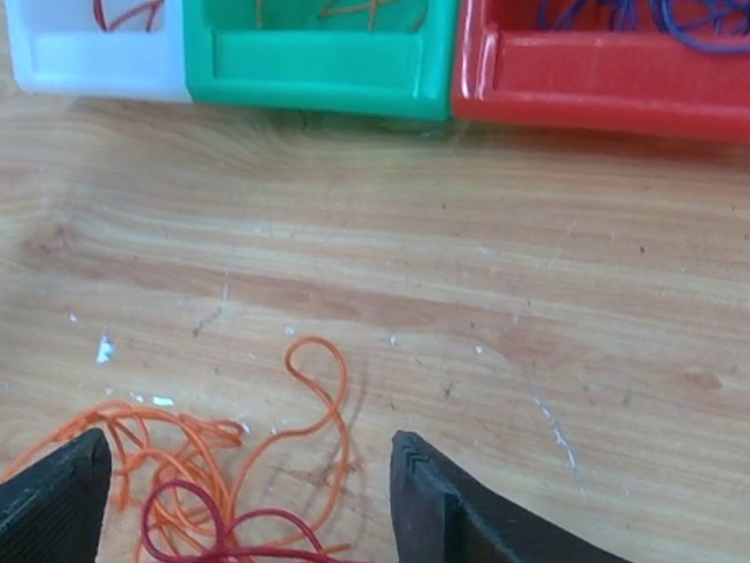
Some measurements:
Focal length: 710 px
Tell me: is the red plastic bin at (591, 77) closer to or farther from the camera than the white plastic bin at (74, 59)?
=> closer
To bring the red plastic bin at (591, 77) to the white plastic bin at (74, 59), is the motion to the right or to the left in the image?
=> left
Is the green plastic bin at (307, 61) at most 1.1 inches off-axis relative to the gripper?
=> yes
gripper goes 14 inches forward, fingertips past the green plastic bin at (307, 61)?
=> yes
